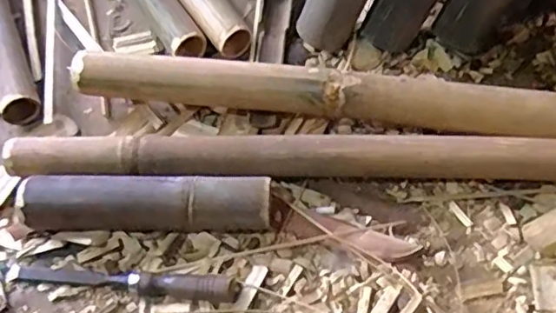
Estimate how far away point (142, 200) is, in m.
0.608
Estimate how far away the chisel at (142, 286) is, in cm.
60.7
